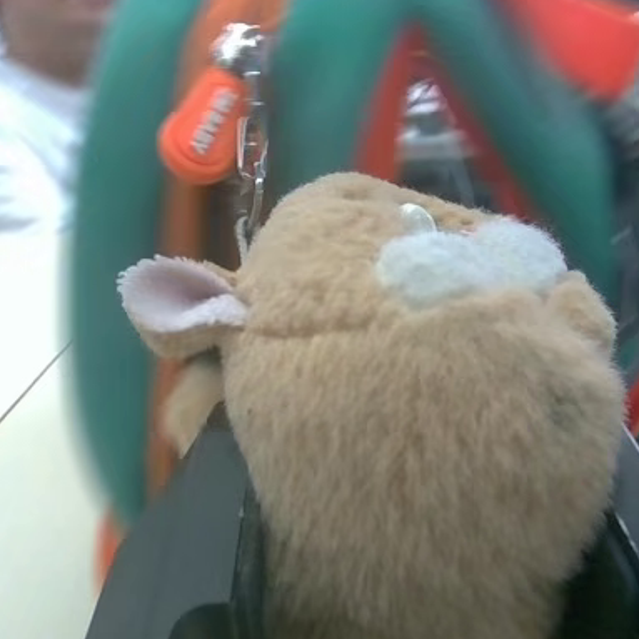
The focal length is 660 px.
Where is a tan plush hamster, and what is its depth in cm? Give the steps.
Pixel: (421, 452)
Edge pixels: (262, 507), (622, 385)
Apparent span = √((622 − 262)² + (507 − 385)²) = 380 px
True span ≈ 3.9 cm
Depth = focal length × true span ÷ apparent span = 660 × 3.9 ÷ 380 = 6.8 cm
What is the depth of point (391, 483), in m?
0.062
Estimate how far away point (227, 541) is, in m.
0.061
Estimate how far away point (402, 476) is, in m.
0.062
